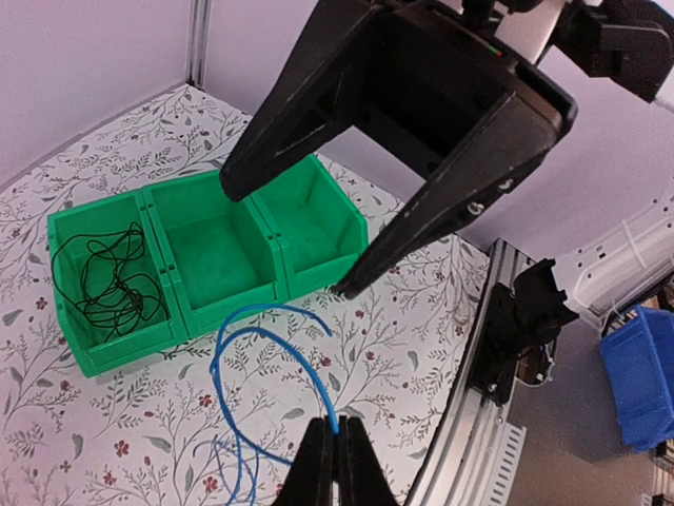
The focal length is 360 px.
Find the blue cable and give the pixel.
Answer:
(215,374)

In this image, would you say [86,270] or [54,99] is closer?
[86,270]

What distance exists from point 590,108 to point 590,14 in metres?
0.402

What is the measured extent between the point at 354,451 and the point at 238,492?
0.303 metres

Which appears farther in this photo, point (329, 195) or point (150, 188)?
point (329, 195)

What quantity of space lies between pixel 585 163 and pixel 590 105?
98mm

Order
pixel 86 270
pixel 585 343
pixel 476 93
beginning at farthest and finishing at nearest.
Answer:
pixel 585 343
pixel 86 270
pixel 476 93

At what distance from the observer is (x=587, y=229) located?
53.3cm

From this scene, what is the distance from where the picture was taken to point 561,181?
0.513m

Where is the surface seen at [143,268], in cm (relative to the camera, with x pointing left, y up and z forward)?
(23.4, -2.5, 40.0)

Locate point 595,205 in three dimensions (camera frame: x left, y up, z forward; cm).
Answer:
(-44.9, 7.3, 50.1)

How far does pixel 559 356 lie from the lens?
1.617 ft

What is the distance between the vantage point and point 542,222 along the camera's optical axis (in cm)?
57.3

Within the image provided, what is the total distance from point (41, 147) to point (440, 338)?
71.2cm

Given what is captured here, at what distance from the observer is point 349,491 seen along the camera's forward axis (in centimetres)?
6.0

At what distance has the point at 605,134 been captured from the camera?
42.9 centimetres

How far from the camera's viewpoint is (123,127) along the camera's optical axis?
0.544m

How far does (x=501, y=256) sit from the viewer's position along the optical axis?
1.963ft
